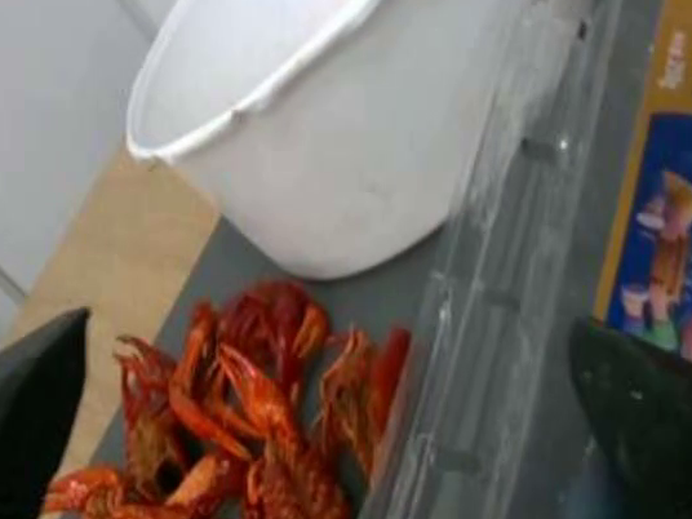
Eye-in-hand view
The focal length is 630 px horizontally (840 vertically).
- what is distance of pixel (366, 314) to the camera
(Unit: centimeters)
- 27.4 centimeters from the camera.
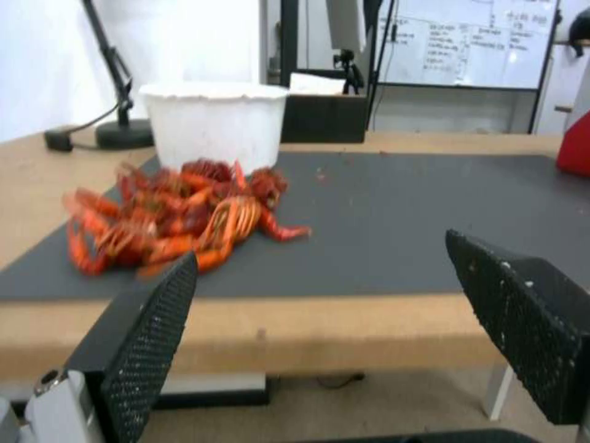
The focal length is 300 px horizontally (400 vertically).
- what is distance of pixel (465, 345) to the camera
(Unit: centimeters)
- 19.4 centimeters from the camera.
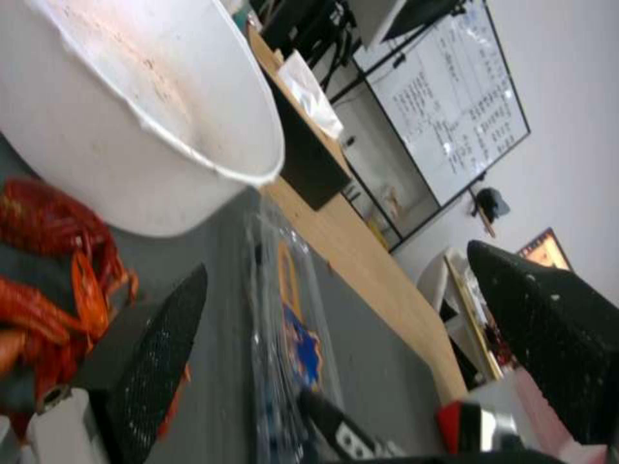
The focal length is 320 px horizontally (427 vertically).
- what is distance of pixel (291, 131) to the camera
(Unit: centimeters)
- 46.9 centimeters from the camera.
